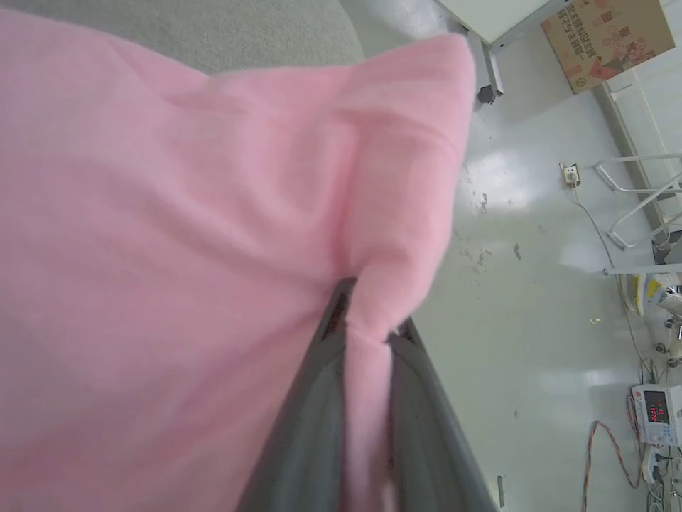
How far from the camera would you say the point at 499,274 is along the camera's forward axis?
1.081 meters

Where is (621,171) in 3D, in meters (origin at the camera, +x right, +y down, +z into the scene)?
(1.712, -0.517, 2.048)

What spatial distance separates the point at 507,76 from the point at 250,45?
5.003ft

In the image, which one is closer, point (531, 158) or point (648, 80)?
point (531, 158)

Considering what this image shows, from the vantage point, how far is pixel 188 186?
10.8cm

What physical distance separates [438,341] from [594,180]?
5.016ft

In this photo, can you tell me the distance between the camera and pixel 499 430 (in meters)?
0.942

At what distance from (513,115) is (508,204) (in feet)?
1.369

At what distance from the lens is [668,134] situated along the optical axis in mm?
2133

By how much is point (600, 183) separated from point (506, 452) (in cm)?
157.8

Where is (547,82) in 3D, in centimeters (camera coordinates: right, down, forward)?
(100.2, -84.3, 164.8)

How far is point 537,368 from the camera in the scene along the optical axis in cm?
111.1

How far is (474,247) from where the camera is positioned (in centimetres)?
102.6

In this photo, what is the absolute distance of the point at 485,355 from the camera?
970mm

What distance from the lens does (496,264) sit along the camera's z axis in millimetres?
1085

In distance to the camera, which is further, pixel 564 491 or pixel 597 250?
pixel 597 250

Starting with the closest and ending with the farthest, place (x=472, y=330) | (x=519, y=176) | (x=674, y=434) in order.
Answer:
1. (x=472, y=330)
2. (x=519, y=176)
3. (x=674, y=434)

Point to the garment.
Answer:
(110, 249)
